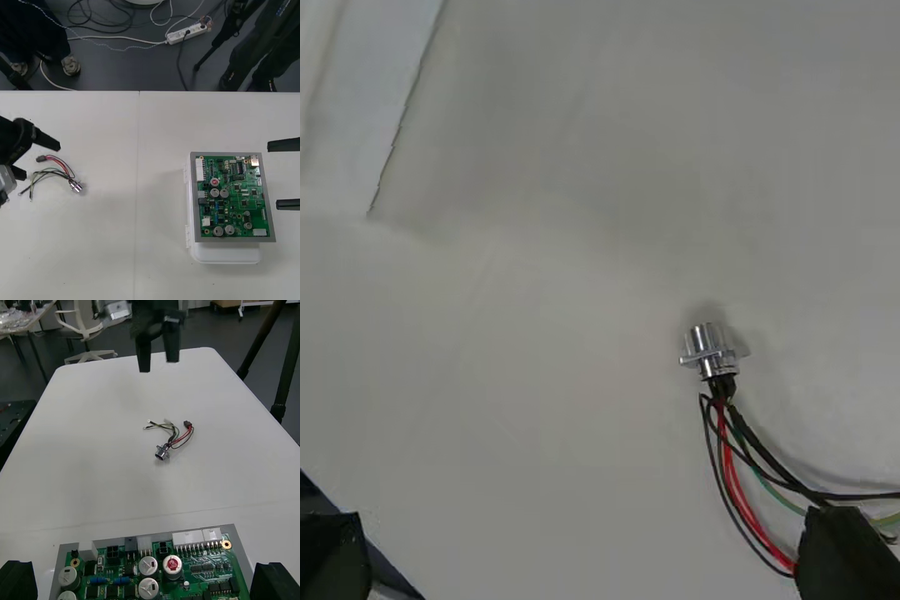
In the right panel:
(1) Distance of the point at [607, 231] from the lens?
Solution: 0.325 meters, roughly.
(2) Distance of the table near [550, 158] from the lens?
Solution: 0.341 meters, roughly.
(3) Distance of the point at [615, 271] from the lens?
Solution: 0.323 meters, roughly.
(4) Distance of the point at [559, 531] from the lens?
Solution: 0.343 meters, roughly.
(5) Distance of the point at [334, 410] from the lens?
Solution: 0.430 meters, roughly.
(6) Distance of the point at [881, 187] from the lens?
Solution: 0.261 meters, roughly.
